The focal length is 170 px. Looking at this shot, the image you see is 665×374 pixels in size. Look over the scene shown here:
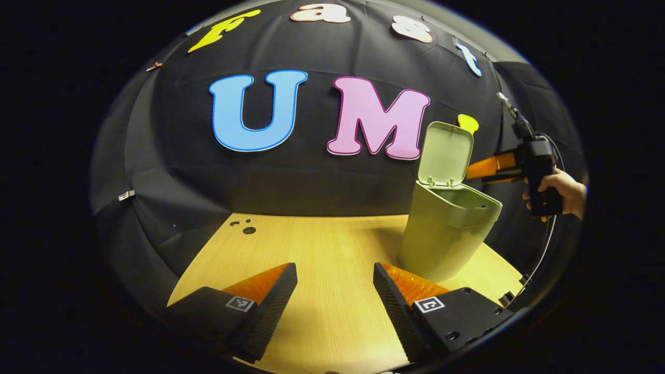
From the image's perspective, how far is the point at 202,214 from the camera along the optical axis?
59.1cm

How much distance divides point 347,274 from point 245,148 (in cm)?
53.2

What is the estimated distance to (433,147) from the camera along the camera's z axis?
0.377 metres

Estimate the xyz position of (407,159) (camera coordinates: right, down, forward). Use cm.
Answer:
(27.5, -14.0, 56.0)

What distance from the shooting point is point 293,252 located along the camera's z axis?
48.6 cm

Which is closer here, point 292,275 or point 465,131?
point 292,275

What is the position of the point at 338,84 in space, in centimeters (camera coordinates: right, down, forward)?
(1.9, -38.0, 41.7)

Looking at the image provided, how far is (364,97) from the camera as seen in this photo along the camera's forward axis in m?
0.444

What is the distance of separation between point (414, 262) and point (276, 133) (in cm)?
59.1

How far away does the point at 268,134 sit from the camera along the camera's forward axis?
1.510 feet

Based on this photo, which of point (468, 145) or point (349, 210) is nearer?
point (468, 145)

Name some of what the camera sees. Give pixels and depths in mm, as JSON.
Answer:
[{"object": "desktop", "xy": [322, 244], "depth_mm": 530}]

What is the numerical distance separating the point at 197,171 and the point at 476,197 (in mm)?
950

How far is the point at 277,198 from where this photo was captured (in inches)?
24.39

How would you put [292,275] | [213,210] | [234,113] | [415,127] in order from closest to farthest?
[292,275]
[234,113]
[415,127]
[213,210]

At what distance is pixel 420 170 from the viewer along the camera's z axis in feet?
1.320

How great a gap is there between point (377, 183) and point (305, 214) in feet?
1.056

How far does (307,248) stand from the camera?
1.681 ft
